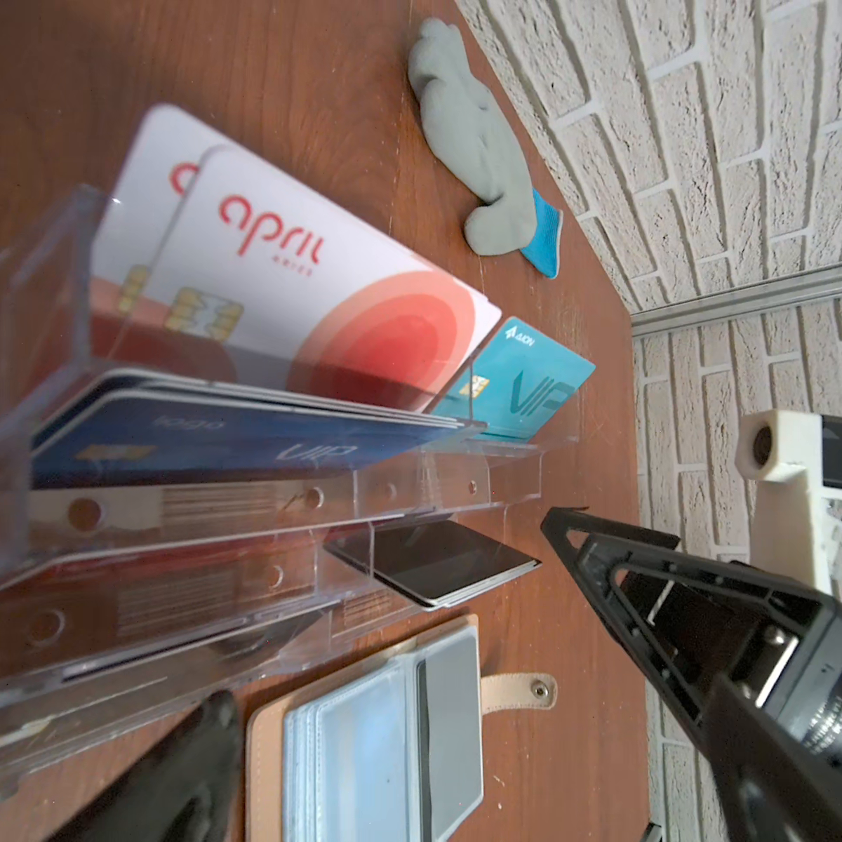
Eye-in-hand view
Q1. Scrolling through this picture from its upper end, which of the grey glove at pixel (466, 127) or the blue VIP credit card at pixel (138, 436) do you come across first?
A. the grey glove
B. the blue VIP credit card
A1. A

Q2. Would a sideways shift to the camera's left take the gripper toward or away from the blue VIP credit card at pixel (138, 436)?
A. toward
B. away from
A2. A

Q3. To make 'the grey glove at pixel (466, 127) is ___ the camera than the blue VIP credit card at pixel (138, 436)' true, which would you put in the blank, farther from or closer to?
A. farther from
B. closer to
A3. A

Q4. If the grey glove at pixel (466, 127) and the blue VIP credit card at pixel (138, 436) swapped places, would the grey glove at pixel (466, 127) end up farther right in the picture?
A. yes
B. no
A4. B

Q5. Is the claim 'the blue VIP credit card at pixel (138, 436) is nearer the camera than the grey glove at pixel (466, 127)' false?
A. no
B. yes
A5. A

